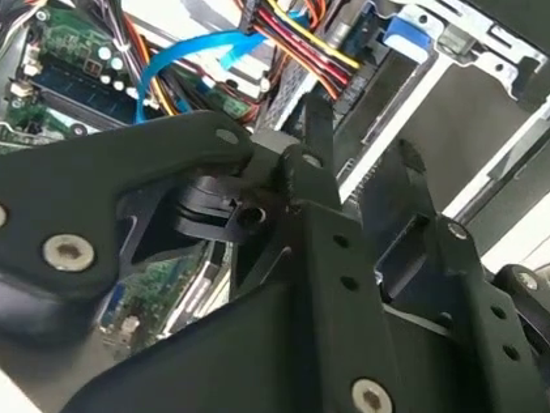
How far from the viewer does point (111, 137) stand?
9.3 cm

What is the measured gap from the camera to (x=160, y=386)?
63mm

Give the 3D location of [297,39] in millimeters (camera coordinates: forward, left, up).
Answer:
(191, -8, 63)

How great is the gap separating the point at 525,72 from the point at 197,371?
0.550ft

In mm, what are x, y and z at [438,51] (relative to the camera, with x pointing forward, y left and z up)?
(187, -61, 58)

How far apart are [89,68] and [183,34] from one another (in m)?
0.066

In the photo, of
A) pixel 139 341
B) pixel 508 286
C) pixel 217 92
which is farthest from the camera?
pixel 139 341

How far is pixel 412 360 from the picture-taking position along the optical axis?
8.2 centimetres

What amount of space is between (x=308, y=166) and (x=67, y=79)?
0.281 metres

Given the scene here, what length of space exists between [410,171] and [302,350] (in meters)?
0.077

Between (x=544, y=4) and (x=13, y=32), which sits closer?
(x=544, y=4)

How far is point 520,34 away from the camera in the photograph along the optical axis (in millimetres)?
162

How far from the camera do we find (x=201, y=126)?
11.0 centimetres

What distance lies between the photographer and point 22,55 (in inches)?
13.82

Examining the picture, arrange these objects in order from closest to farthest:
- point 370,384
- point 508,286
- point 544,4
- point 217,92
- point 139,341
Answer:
1. point 370,384
2. point 508,286
3. point 544,4
4. point 217,92
5. point 139,341

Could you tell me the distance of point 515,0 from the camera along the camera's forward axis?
0.510 feet

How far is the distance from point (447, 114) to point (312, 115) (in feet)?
0.604

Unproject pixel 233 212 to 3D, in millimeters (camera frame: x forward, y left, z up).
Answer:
(115, 9, -1)

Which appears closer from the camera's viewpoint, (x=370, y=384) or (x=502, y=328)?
(x=370, y=384)

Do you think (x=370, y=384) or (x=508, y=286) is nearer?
(x=370, y=384)

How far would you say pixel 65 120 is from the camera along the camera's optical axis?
384 millimetres

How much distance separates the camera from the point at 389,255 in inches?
5.08

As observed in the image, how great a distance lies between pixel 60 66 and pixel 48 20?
0.030 metres
